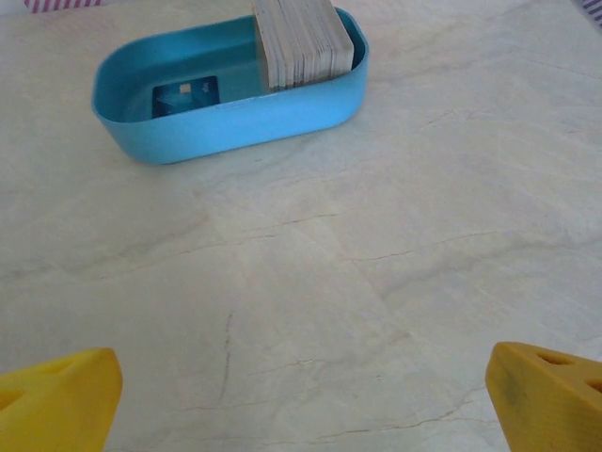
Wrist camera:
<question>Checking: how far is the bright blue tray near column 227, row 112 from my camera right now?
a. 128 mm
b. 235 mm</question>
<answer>b</answer>
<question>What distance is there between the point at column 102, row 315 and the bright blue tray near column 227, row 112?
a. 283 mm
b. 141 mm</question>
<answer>b</answer>
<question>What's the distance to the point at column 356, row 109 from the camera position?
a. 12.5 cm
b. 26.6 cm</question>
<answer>b</answer>
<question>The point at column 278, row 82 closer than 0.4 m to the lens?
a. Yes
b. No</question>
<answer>a</answer>
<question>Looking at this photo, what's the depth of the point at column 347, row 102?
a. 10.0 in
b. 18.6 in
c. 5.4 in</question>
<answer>a</answer>
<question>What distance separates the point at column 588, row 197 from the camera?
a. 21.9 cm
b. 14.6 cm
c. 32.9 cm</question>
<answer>a</answer>
